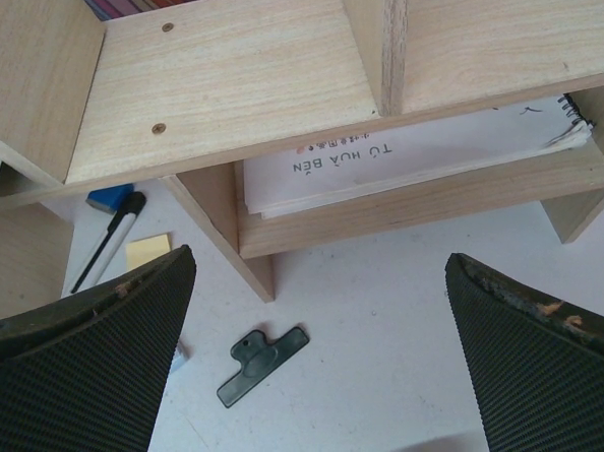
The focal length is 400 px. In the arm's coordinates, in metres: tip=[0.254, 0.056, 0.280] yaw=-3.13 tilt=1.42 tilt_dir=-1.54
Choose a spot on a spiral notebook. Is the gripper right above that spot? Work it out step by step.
Spiral notebook: pixel (347, 168)
Going straight down, the gripper lands at: (363, 378)
Offset right in the picture ≈ 0.000 m
Offset up in the picture ≈ 0.144 m
Picture right, in the arm's axes = (cos(yaw), sin(yaw)) = (cos(-3.13), sin(-3.13)) = (-1.000, -0.012)
Picture up, in the arm's axes = (-sin(yaw), cos(yaw)) = (0.012, -1.000)
Move = offset right × picture right + offset up × picture up = 0.000 × (-1.000, -0.012) + 0.144 × (0.012, -1.000) = (0.002, -0.144) m
Goal = tip + move = (0.254, 0.056) + (0.002, -0.144) = (0.256, -0.088) m
Length of the move = √(0.002² + (-0.144)²) = 0.144 m
Lined up (within 0.02 m)? 0.144 ≥ 0.02, so no
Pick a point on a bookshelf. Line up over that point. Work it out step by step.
Bookshelf: pixel (353, 50)
Going straight down, the gripper lands at: (363, 378)
Offset right in the picture ≈ 0.014 m (measured in the arm's xy plane; from this camera angle, the point appears left of the landing spot)
Offset up in the picture ≈ 0.148 m
Picture right, in the arm's axes = (cos(yaw), sin(yaw)) = (cos(-3.13), sin(-3.13)) = (-1.000, -0.012)
Picture up, in the arm's axes = (-sin(yaw), cos(yaw)) = (0.012, -1.000)
Move = offset right × picture right + offset up × picture up = 0.014 × (-1.000, -0.012) + 0.148 × (0.012, -1.000) = (-0.012, -0.148) m
Goal = tip + move = (0.254, 0.056) + (-0.012, -0.148) = (0.242, -0.092) m
Length of the move = √((-0.012)² + (-0.148)²) = 0.148 m
Lined up before the move (within 0.02 m)? 0.148 ≥ 0.02, so no
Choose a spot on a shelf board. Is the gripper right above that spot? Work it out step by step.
Shelf board: pixel (580, 170)
Going straight down, the gripper lands at: (363, 378)
Offset right in the picture ≈ 0.189 m
Offset up in the picture ≈ 0.138 m
Picture right, in the arm's axes = (cos(yaw), sin(yaw)) = (cos(-3.13), sin(-3.13)) = (-1.000, -0.012)
Picture up, in the arm's axes = (-sin(yaw), cos(yaw)) = (0.012, -1.000)
Move = offset right × picture right + offset up × picture up = 0.189 × (-1.000, -0.012) + 0.138 × (0.012, -1.000) = (-0.187, -0.140) m
Goal = tip + move = (0.254, 0.056) + (-0.187, -0.140) = (0.067, -0.084) m
Length of the move = √((-0.187)² + (-0.140)²) = 0.234 m
Lined up (within 0.02 m)? 0.234 ≥ 0.02, so no
